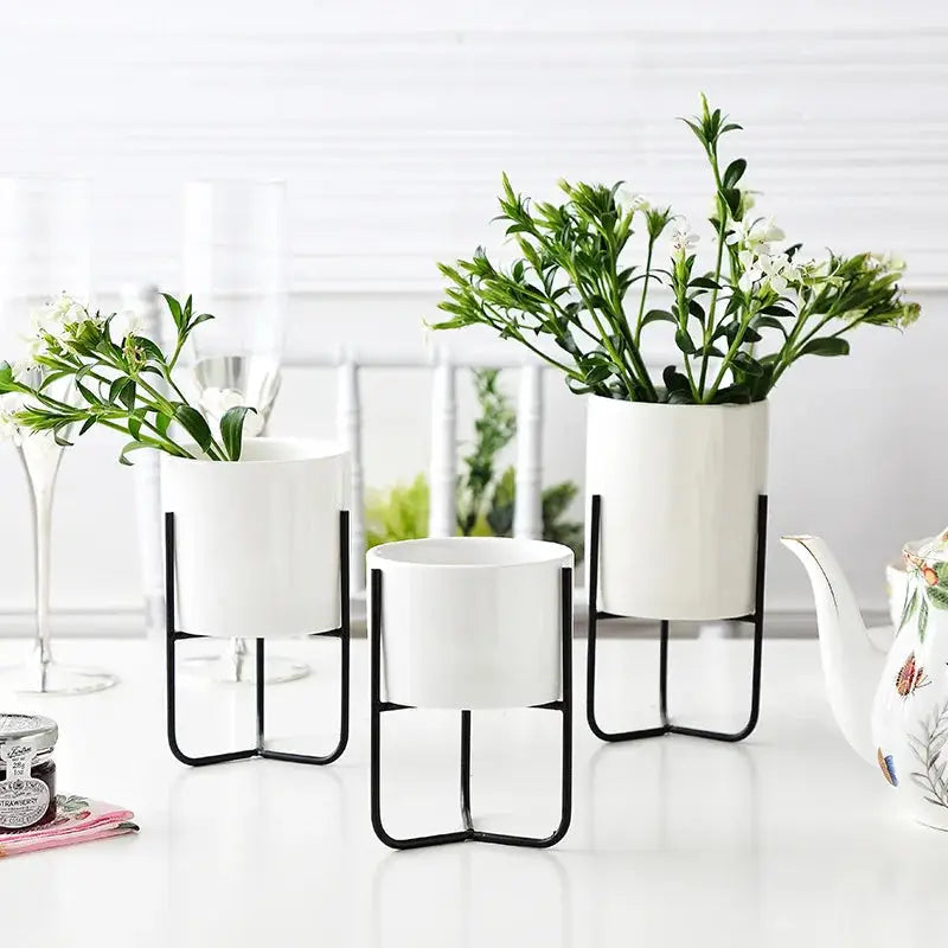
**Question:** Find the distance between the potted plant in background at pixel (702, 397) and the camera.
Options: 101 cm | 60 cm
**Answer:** 101 cm

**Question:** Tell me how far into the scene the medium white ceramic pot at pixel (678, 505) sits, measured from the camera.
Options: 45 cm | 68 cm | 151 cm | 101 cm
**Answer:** 101 cm

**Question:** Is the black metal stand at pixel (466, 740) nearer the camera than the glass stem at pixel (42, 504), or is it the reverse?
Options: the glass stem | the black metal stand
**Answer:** the black metal stand

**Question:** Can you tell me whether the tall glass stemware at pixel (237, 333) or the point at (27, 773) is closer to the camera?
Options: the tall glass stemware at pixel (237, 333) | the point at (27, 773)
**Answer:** the point at (27, 773)

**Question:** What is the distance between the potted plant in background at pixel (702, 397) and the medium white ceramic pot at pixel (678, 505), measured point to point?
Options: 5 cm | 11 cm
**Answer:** 5 cm

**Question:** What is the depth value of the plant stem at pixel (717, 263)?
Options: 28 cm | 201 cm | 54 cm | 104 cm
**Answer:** 104 cm

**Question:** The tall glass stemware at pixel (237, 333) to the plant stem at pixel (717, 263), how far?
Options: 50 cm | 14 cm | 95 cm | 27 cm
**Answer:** 27 cm

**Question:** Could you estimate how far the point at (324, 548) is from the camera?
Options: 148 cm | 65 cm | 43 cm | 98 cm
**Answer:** 98 cm

